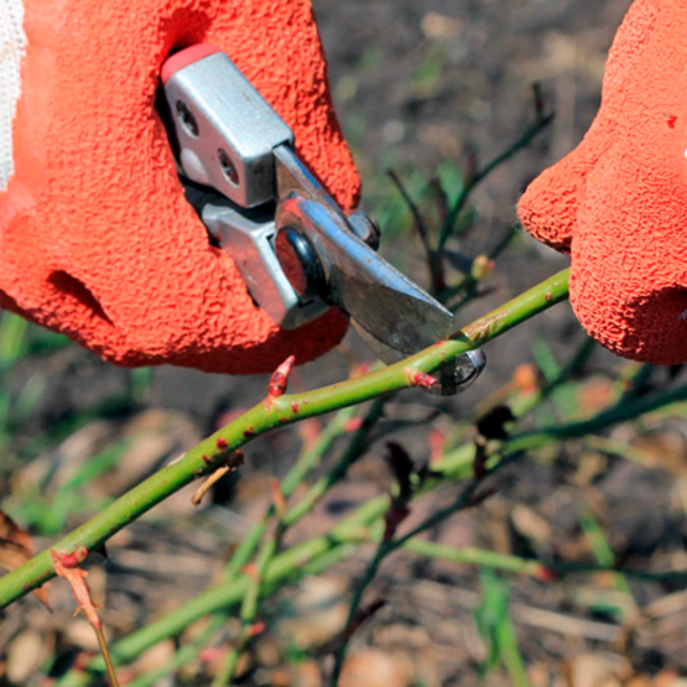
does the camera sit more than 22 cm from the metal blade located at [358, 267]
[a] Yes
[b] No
[a] Yes
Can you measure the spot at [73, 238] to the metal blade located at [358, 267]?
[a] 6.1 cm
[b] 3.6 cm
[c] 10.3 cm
[a] 6.1 cm
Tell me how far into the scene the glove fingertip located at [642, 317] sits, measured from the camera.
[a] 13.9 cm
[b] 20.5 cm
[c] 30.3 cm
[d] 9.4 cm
[c] 30.3 cm
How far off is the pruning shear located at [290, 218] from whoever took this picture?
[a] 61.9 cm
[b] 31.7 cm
[b] 31.7 cm
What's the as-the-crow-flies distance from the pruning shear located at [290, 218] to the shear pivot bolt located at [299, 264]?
1.0 cm
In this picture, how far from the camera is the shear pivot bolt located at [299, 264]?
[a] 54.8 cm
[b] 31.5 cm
[b] 31.5 cm
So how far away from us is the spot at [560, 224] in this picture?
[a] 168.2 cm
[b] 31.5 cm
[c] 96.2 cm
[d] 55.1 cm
[b] 31.5 cm
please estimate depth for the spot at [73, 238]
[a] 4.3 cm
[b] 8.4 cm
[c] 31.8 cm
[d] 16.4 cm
[c] 31.8 cm
